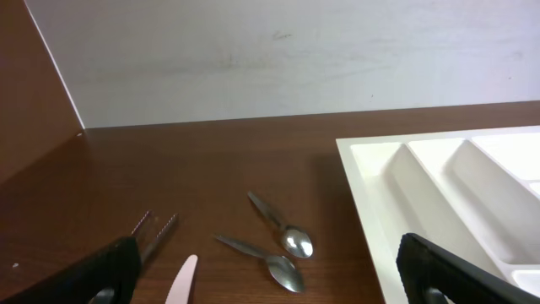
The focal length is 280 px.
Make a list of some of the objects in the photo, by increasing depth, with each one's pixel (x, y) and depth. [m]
- silver metal spoon: [280, 268], 0.272 m
- white plastic knife: [184, 283], 0.273 m
- silver metal spoon: [294, 239], 0.297 m
- white cutlery tray: [475, 194], 0.342 m

